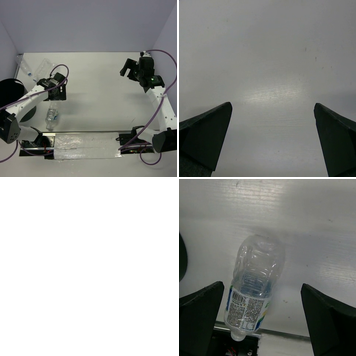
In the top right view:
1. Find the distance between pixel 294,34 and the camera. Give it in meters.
Somewhere near 0.374 m.
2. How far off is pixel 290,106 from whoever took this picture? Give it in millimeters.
About 380 mm from the camera.
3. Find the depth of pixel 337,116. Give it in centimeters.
Pixel 337,116 sits about 10.2 cm away.
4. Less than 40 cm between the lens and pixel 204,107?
no
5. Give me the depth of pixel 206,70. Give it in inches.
Close to 19.6 in.
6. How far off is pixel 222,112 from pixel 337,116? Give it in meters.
My estimate is 0.095 m.
